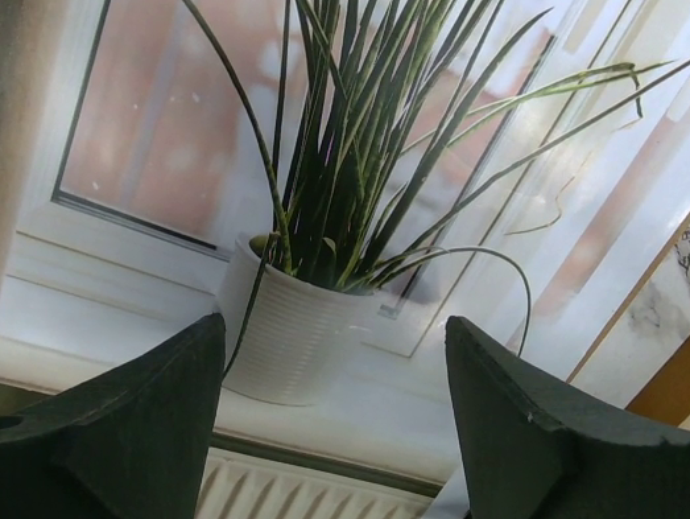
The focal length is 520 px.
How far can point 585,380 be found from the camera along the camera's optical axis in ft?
0.62

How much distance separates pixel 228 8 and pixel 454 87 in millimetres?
58

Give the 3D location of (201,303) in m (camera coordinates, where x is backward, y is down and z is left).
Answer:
(-0.151, 0.013, 0.042)

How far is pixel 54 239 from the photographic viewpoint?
13.6cm

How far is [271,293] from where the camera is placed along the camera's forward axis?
15.1cm

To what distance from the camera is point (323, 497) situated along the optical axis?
0.19 meters

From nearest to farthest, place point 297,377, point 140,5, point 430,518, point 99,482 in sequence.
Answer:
1. point 99,482
2. point 140,5
3. point 297,377
4. point 430,518

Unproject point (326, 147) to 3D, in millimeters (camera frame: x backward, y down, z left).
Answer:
(-135, -29, 5)

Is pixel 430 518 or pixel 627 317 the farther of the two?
pixel 430 518

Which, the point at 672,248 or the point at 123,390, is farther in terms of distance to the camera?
the point at 672,248

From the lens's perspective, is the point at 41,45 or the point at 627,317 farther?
the point at 627,317

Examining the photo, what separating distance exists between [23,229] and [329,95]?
0.09m

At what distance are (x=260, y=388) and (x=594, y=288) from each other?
11.5cm

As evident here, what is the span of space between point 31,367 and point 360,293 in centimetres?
9.9

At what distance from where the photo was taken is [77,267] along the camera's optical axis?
5.55 inches

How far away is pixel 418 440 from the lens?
188 millimetres

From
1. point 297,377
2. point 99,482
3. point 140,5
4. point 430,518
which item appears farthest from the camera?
point 430,518

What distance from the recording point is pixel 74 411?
0.08m

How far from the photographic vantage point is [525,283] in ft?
0.54

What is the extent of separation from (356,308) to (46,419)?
9.4 centimetres

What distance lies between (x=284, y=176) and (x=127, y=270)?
1.99 inches

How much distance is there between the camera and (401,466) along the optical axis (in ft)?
0.63

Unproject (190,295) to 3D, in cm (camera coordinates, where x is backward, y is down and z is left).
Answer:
(-14.9, 1.0, 4.4)
